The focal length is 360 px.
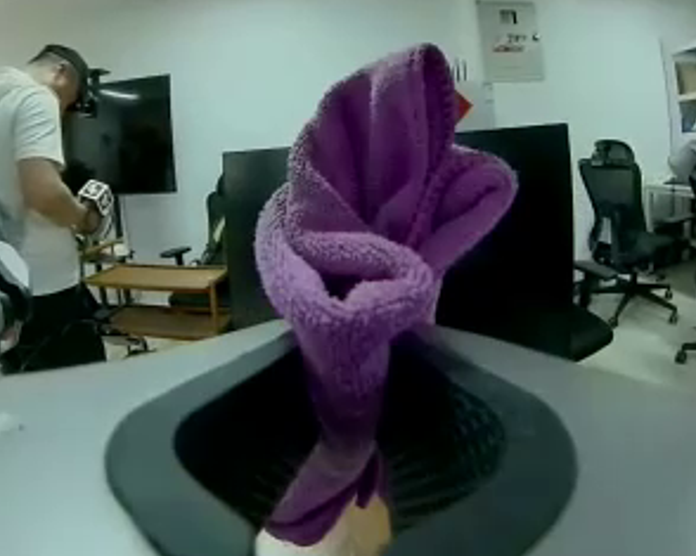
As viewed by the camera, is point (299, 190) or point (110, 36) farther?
point (110, 36)

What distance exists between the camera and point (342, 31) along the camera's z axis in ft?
6.071

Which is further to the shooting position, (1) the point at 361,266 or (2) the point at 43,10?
(2) the point at 43,10

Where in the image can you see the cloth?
(368, 237)

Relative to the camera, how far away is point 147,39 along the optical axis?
1.813 metres

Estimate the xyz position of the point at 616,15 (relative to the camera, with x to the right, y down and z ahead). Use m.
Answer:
(2.095, -1.804, 1.773)

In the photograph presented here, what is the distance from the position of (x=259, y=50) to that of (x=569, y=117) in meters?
2.096

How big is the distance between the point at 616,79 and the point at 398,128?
9.866 feet

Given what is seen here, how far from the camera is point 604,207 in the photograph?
180.6cm

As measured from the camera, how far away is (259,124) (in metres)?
2.041

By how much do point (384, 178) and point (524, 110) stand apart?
2.305m

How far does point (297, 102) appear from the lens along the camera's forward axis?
2001 mm

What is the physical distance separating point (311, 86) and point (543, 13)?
1.632 m

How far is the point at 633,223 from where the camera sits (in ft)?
5.440

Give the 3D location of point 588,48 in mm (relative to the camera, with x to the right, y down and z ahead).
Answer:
(1673, -1429, 1767)

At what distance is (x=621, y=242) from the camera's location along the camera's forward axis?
1.743m

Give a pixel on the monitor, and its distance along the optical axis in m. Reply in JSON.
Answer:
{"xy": [524, 223], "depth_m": 0.423}

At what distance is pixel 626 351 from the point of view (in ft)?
5.180

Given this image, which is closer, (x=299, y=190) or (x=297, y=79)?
(x=299, y=190)
